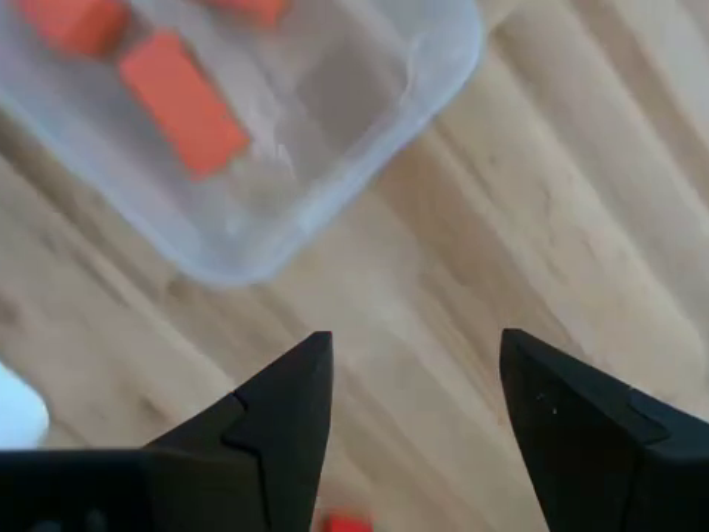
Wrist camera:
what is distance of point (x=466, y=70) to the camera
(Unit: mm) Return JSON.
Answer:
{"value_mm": 246}
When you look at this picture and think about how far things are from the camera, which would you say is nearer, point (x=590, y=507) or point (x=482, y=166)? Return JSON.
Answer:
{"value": "point (x=590, y=507)"}
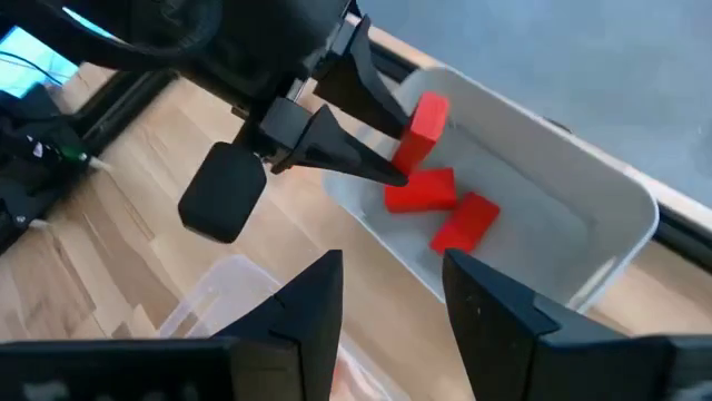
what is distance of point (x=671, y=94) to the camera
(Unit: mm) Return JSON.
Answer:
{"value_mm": 1066}
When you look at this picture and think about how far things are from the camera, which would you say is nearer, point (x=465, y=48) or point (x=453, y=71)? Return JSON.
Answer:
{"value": "point (x=453, y=71)"}
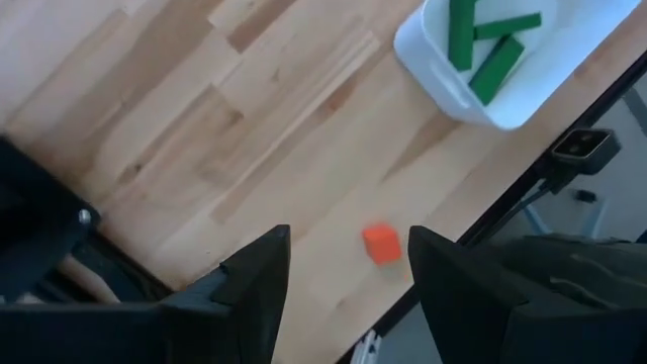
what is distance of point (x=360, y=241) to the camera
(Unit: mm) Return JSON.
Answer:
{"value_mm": 372}
